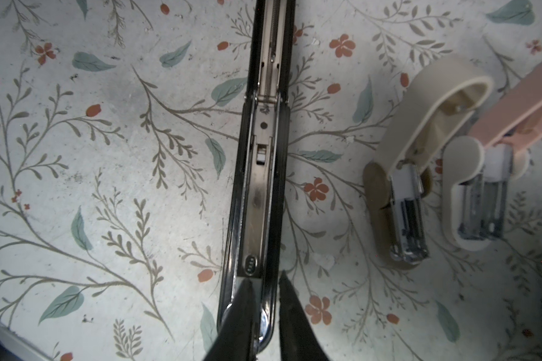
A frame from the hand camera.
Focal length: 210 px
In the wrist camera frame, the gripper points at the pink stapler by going up.
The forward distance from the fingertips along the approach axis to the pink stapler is 5 centimeters.
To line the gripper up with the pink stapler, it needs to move 13 centimeters to the right.
